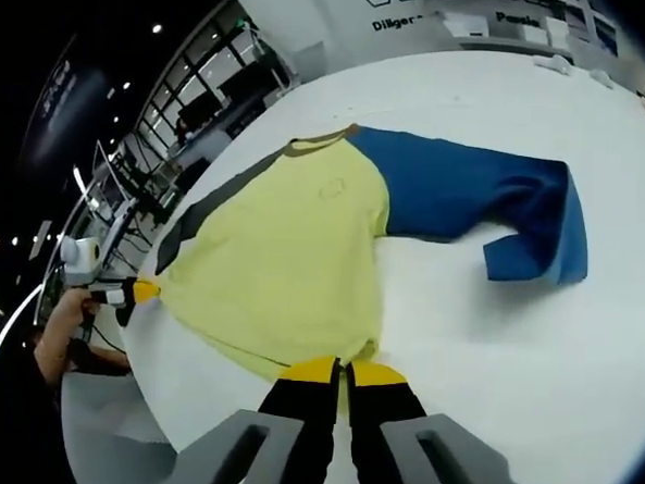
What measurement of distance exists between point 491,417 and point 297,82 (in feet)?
8.533

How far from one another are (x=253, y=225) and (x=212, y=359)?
0.553ft

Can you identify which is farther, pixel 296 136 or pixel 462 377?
pixel 296 136

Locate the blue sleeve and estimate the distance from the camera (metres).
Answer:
[490, 203], 0.141 metres

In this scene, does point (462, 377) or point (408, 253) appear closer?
point (462, 377)

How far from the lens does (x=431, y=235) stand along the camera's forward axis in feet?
0.549

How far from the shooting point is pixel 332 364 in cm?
9.4

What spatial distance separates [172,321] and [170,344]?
0.037 meters

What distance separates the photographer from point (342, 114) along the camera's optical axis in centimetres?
40.8

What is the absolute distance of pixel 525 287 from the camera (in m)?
0.106

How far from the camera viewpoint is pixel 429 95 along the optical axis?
0.323m

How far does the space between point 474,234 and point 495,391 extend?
0.379ft

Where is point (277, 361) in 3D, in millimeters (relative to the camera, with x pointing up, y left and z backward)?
(-92, 36, -159)

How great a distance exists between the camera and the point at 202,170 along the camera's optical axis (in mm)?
2242

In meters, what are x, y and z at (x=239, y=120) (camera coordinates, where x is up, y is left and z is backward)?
(1.177, 0.813, -1.891)

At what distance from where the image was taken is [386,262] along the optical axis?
173mm

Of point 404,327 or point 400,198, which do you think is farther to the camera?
point 400,198

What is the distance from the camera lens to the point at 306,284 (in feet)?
0.630
